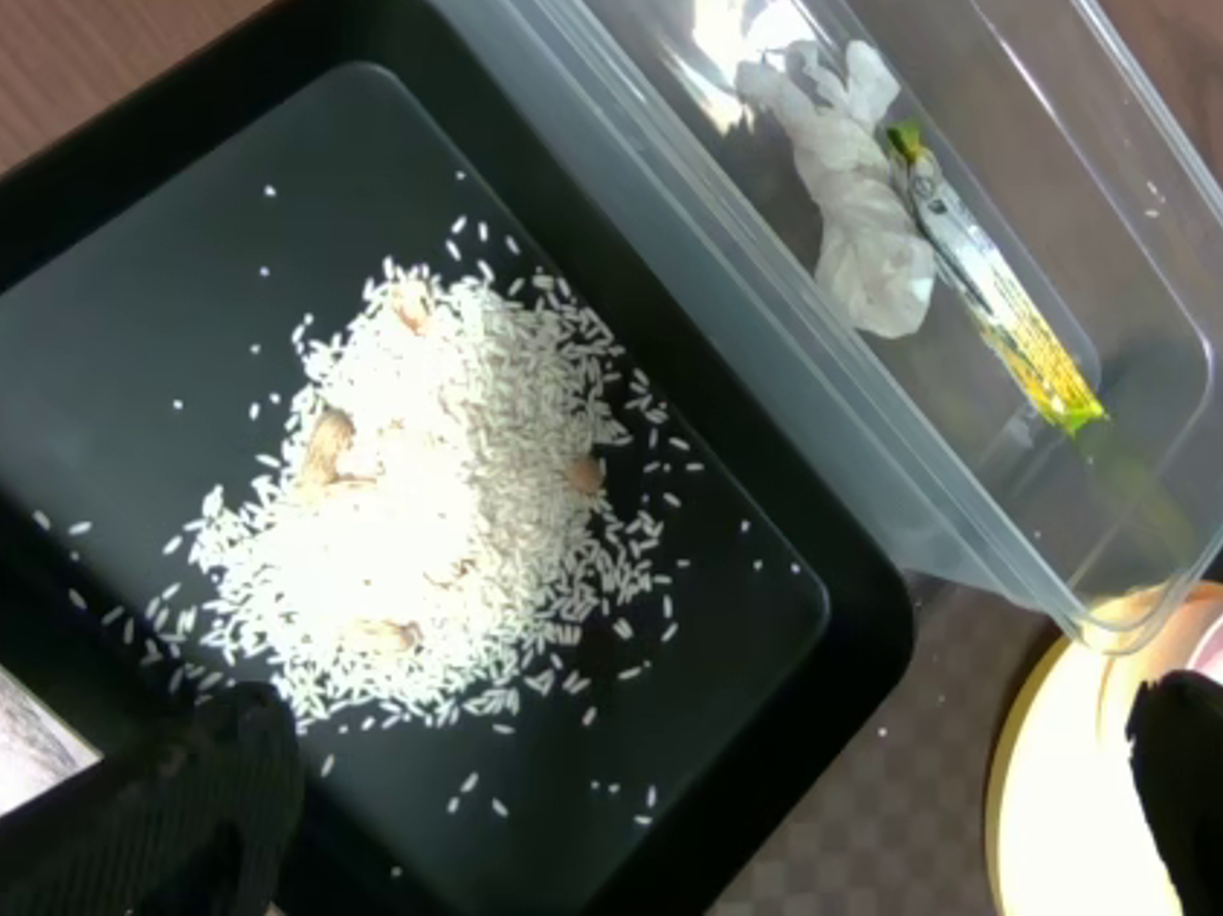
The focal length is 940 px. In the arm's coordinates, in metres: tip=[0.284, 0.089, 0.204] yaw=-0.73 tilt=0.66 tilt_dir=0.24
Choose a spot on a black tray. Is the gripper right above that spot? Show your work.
Black tray: pixel (73, 305)
Spot straight below the gripper: (427, 551)
Offset right in the image ≈ -0.097 m
Offset up in the image ≈ 0.068 m
Image right, in the arm's axes = (cos(yaw), sin(yaw)) = (cos(-0.73), sin(-0.73)) = (0.745, -0.667)
Image up, in the arm's axes = (-sin(yaw), cos(yaw)) = (0.667, 0.745)
Move = offset right * image right + offset up * image up = -0.097 * (0.745, -0.667) + 0.068 * (0.667, 0.745) = (-0.027, 0.115) m
New position = tip + move = (0.284, 0.089) + (-0.027, 0.115) = (0.257, 0.204) m
Length of the move = sqrt((-0.027)^2 + 0.115^2) = 0.118 m
Lined up (within 0.02 m)? 0.118 >= 0.02, so no
